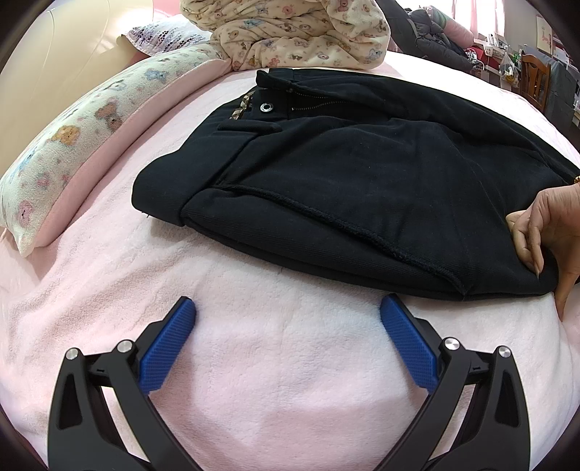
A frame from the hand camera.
Please report the distance between the lens and the spot at pixel column 197, row 207. I need it in mm. Answer in JSON.
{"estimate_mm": 113}
Please report the distance between the lens and the spot at pixel column 335, row 287. I need it in mm. Answer in JSON.
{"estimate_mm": 108}
Please report the distance between the lens and the spot at pixel column 259, row 196. I need it in mm. Answer in JSON.
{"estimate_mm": 116}
